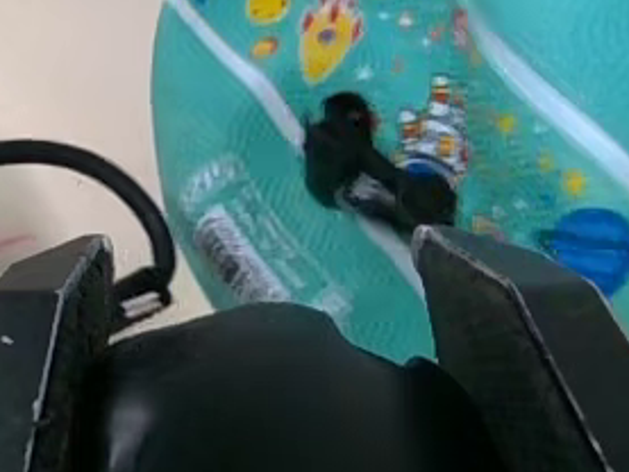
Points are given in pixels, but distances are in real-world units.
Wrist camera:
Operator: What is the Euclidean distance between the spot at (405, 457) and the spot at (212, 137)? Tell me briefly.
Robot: Approximately 16.4 centimeters.
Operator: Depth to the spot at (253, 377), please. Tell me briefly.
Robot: 7.7 centimeters.
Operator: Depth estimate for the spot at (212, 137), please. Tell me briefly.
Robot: It's about 23.0 centimeters away.
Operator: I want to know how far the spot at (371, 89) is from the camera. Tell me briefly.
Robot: That's 21.1 centimeters.
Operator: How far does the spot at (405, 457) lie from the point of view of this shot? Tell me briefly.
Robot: The spot at (405, 457) sits about 7.5 centimeters away.
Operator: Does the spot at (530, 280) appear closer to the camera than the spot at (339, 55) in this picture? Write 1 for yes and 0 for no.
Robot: 1
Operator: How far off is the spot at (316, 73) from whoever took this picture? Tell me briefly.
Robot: It's about 21.9 centimeters away.
